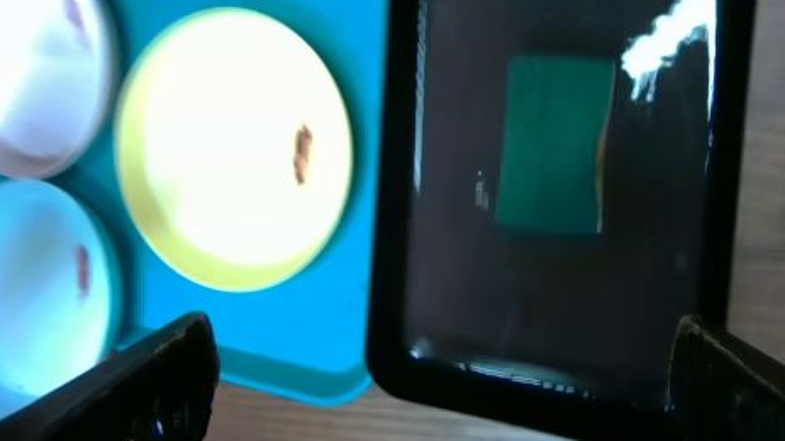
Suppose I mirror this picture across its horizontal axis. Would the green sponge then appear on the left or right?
right
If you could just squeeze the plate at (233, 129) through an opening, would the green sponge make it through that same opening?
yes
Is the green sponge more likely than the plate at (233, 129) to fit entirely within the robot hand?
yes
